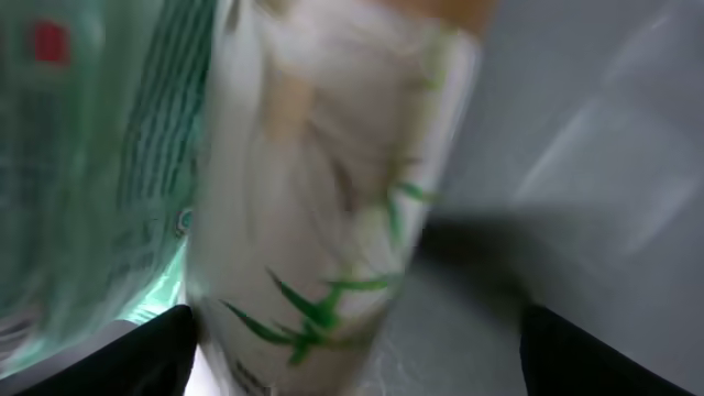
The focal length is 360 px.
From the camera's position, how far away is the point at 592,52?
0.085m

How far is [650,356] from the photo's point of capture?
9.6 cm

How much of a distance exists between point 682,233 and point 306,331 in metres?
0.096

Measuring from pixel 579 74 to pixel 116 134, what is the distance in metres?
0.103

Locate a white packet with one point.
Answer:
(331, 187)

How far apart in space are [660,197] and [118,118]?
12.3cm

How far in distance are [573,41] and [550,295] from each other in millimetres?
66

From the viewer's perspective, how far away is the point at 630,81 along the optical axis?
8.5 centimetres

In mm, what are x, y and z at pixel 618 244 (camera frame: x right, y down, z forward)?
(69, 12, 92)

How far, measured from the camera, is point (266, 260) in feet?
0.243

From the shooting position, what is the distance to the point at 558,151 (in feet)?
0.299

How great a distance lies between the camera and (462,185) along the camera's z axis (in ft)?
0.319

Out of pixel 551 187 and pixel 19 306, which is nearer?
pixel 19 306

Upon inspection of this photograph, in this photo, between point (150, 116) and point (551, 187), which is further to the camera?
point (551, 187)

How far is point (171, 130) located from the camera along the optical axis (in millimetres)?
75

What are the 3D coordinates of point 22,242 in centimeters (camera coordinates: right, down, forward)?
(-5.5, 0.7, 5.9)

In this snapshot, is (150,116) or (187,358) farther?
(187,358)

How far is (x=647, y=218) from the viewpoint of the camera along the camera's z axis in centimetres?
9.0
